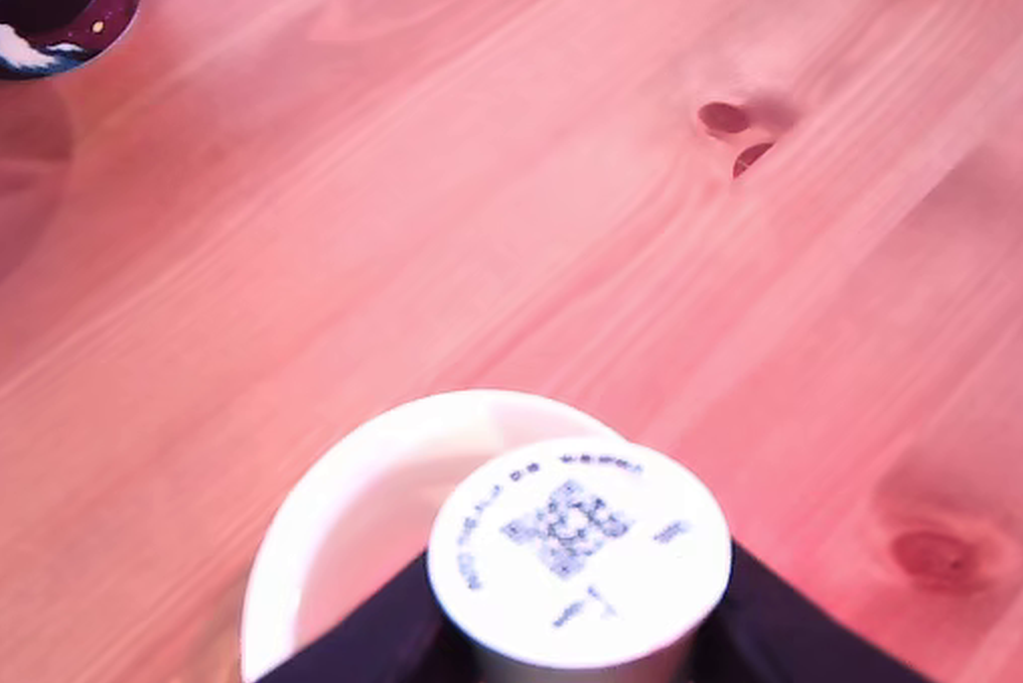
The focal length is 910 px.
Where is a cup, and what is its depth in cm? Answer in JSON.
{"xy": [582, 551], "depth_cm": 9.7}
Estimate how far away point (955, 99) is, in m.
0.313
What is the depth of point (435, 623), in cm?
9.6
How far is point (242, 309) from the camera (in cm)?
25.8
